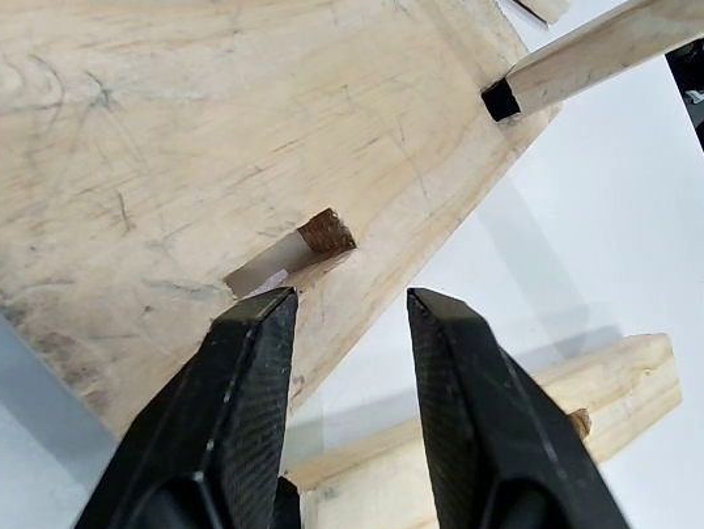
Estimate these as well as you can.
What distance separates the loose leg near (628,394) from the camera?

approx. 17.9 cm

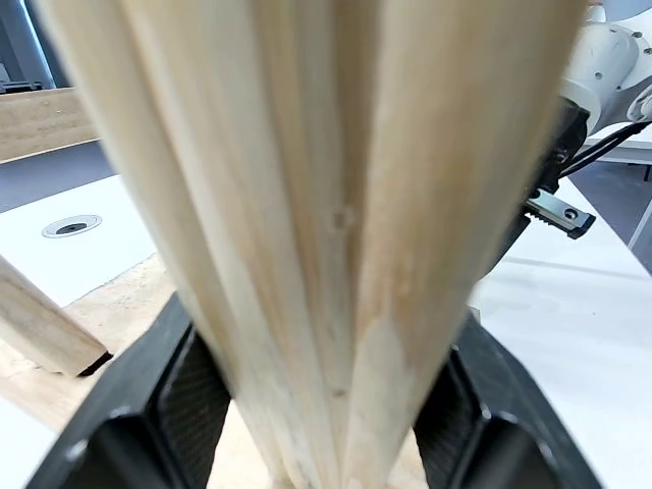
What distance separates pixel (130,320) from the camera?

approx. 18.1 cm

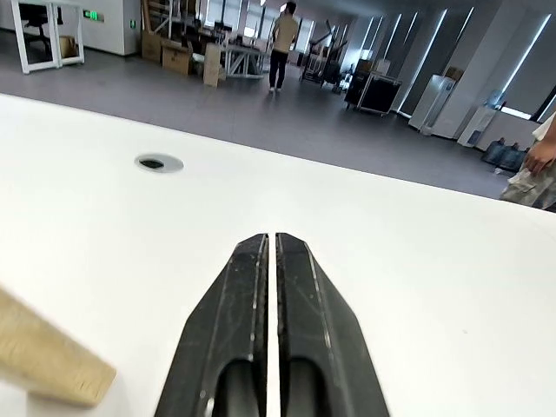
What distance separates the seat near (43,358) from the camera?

approx. 9.5 cm

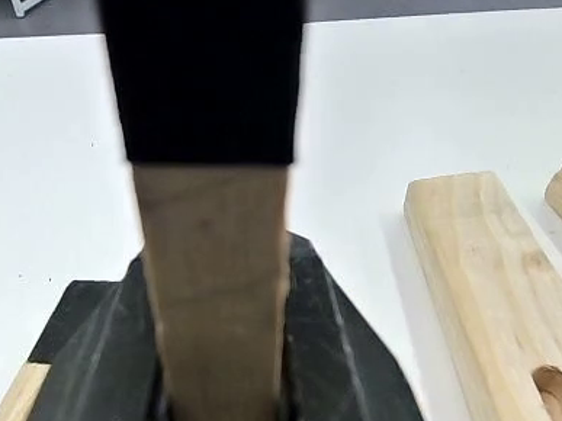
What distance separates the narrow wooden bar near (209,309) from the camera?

approx. 5.0 cm

